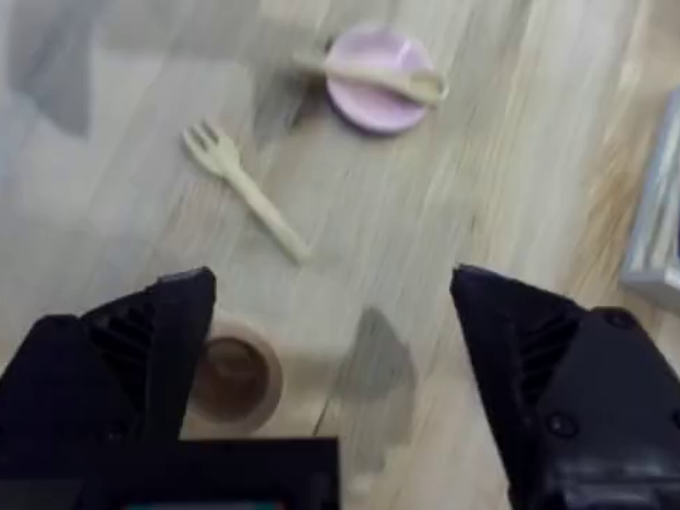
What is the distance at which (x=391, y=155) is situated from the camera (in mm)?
360

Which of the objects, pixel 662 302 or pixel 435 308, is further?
pixel 662 302

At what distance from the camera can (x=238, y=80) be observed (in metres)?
0.340

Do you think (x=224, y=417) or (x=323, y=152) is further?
(x=323, y=152)

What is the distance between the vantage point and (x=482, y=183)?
1.233 feet

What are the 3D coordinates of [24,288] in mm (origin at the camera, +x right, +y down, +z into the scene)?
(-180, 19, 292)

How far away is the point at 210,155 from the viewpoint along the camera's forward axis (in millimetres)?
328

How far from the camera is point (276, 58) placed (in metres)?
0.350

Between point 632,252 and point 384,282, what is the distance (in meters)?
0.197

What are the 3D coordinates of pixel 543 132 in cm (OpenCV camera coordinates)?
(15.4, -9.3, 39.5)

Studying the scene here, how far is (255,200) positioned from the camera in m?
0.330

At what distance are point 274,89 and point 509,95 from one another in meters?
0.178

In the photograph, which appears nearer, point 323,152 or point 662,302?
point 323,152

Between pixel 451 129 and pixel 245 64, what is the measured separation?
0.151 meters

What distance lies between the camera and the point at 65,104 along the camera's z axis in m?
0.311

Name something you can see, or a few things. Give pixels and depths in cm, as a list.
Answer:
- pink plate [377,97]: 35.5 cm
- cup [233,374]: 28.6 cm

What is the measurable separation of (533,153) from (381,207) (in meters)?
0.130

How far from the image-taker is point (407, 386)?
343mm
